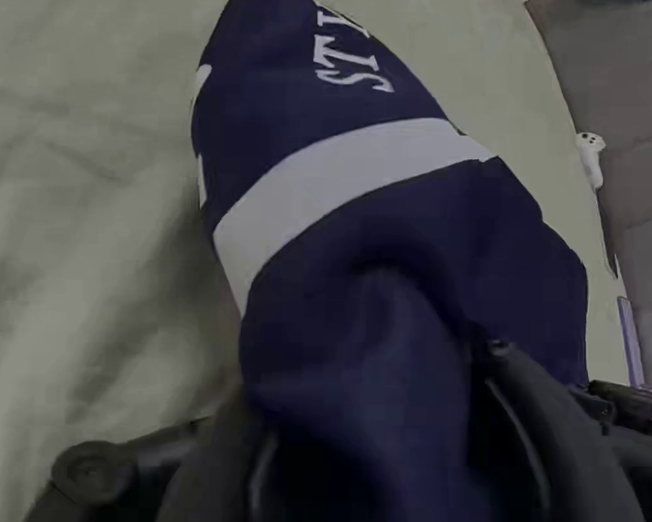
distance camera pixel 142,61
It's 11.2 cm away.

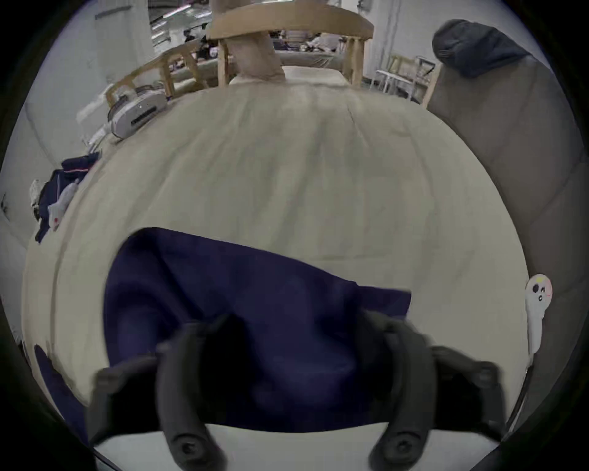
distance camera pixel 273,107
It's 23.2 cm away.

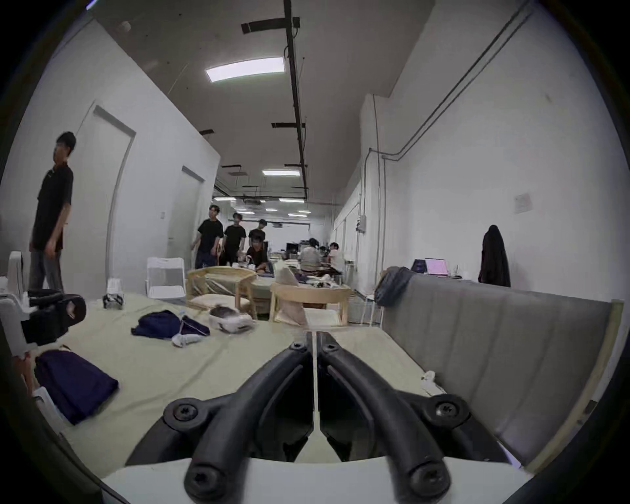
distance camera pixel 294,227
It's 753.2 cm away.

